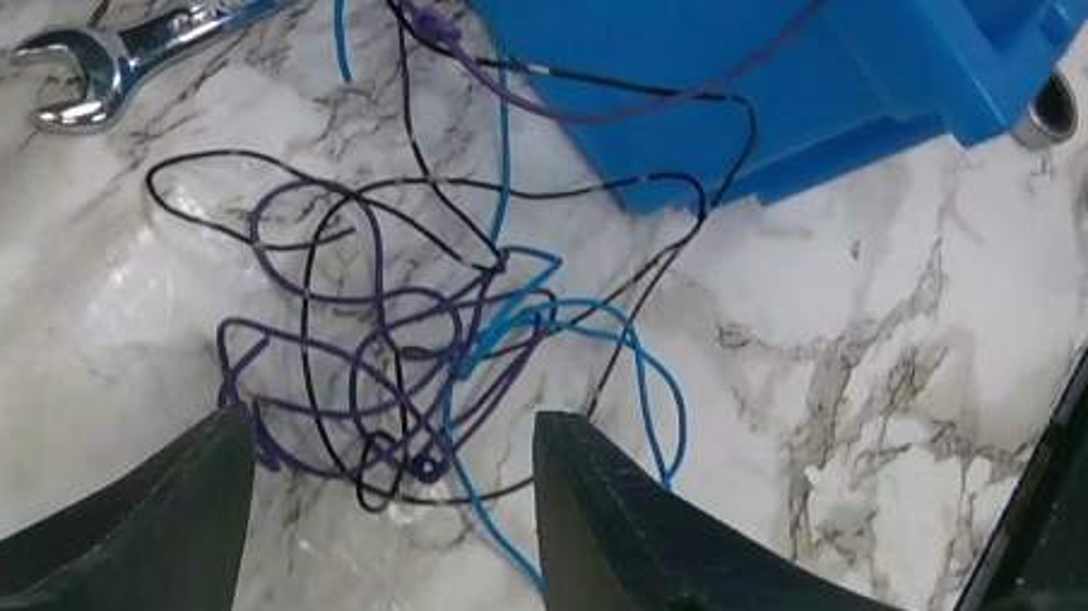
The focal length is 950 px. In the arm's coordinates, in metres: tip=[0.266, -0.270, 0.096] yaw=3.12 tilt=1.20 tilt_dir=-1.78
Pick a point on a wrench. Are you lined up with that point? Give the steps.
Wrench: pixel (114, 66)
Going straight down, the gripper lands at: (263, 486)
Error right in the picture ≈ -0.042 m
Error up in the picture ≈ 0.094 m
Picture right, in the arm's axes = (cos(yaw), sin(yaw)) = (cos(3.12), sin(3.12)) = (-1.000, 0.022)
Picture up, in the arm's axes = (-sin(yaw), cos(yaw)) = (-0.022, -1.000)
Move = error right · picture right + error up · picture up = -0.042 · (-1.000, 0.022) + 0.094 · (-0.022, -1.000) = (0.040, -0.095) m
Target = tip + move = (0.266, -0.270) + (0.040, -0.095) = (0.306, -0.365) m
Length of the move = √(0.040² + (-0.095)²) = 0.103 m
Lined up (within 0.02 m)? 0.103 ≥ 0.02, so no
